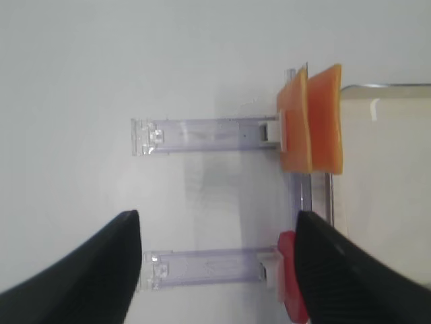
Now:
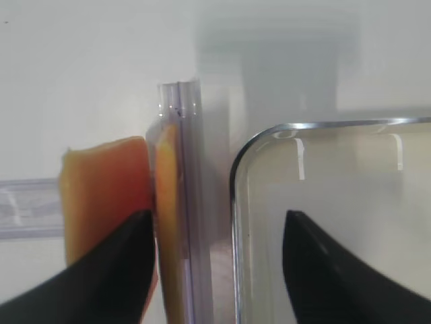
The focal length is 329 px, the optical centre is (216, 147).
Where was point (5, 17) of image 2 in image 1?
[209, 32]
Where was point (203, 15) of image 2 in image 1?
[306, 34]
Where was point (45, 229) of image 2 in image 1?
[218, 143]
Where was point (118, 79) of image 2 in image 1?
[263, 64]
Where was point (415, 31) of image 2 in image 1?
[406, 45]
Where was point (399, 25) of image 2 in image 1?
[398, 42]
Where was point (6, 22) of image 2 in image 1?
[209, 34]
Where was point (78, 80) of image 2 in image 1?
[242, 64]
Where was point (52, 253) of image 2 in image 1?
[220, 157]
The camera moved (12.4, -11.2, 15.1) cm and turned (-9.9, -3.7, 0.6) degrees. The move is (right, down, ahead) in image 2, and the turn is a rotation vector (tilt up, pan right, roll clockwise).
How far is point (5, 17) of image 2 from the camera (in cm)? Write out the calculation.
In image 1: (209, 32)
Lens distortion: small
With the camera's turn undone = (209, 32) rotated by (9.9, 3.7, -0.6) degrees = (229, -37)
Disparity in x = 229 - 5 = 224 px
Pixels from centre = 229 - 216 = 13 px
Depth = (focal length * move right - pixels from centre * move ahead) / disparity = (329 * 12.4 - 13 * 15.1) / 224 = (4079.6 - 196.3) / 224 = 3883.3 / 224 = 17.3 cm
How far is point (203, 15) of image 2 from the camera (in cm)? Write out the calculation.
In image 1: (306, 34)
Lens distortion: small
With the camera's turn undone = (306, 34) rotated by (9.9, 3.7, -0.6) degrees = (336, -39)
Disparity in x = 336 - 203 = 133 px
Pixels from centre = 336 - 216 = 120 px
Depth = (focal length * move right - pixels from centre * move ahead) / disparity = (329 * 12.4 - 120 * 15.1) / 133 = (4079.6 - 1812) / 133 = 2267.6 / 133 = 17.0 cm
